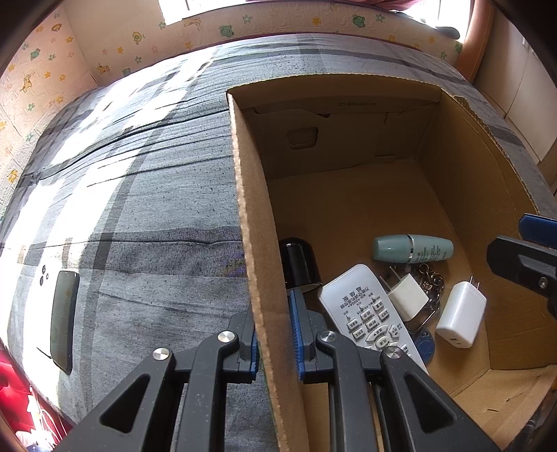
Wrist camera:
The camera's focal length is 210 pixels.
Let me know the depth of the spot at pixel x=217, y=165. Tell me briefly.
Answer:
25.9 centimetres, roughly.
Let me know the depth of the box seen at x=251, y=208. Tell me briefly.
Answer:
9.5 centimetres, roughly.
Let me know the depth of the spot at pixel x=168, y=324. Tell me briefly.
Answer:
17.5 centimetres, roughly.
